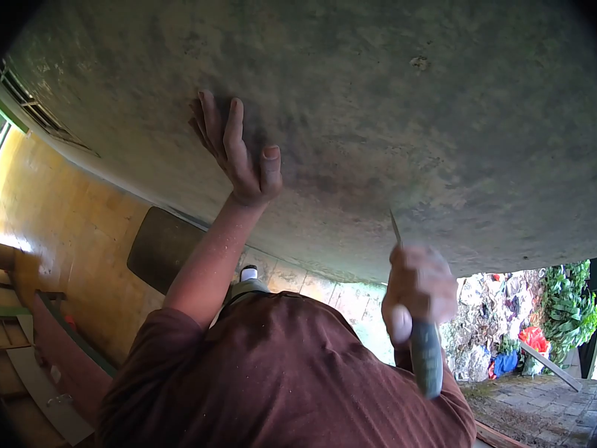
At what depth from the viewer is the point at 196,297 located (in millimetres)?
293

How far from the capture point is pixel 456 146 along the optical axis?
0.13m

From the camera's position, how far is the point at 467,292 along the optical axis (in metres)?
1.46

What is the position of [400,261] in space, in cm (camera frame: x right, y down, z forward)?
(8.8, 3.2, 18.4)

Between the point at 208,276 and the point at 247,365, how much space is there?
0.14 meters

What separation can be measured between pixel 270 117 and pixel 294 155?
2.27 inches

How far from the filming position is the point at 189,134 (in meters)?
0.29

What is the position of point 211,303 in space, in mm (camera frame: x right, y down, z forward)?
(-129, 114, 305)

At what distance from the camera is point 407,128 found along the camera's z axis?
0.474ft

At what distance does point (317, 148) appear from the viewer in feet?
0.72

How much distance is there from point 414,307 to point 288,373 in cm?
14.6

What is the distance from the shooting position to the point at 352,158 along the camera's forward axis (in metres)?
0.21

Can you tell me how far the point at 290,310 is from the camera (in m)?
0.36

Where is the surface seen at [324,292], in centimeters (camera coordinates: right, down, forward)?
(16.9, 44.5, 145.2)

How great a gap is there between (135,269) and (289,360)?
1181 millimetres

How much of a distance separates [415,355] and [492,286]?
227.3 cm

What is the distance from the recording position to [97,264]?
50.81 inches
